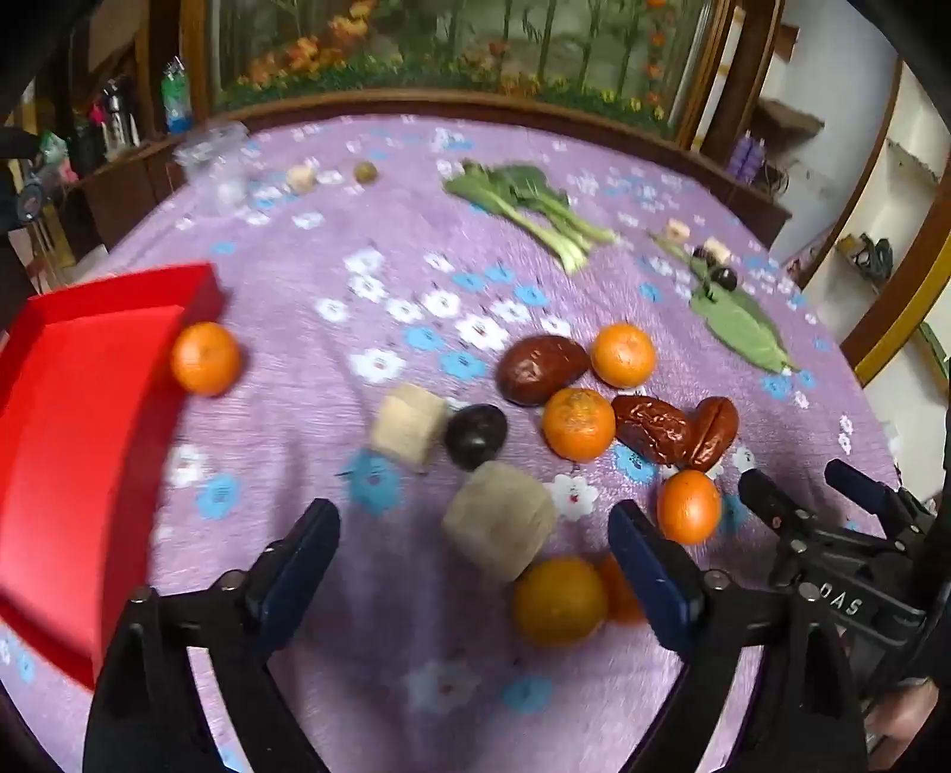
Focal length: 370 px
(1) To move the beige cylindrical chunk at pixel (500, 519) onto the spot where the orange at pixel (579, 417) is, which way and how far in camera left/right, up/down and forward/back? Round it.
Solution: Right: 0.04 m, up: 0.03 m and forward: 0.03 m.
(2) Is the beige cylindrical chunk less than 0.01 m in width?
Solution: Nope.
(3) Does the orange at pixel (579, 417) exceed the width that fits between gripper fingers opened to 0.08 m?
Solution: Nope.
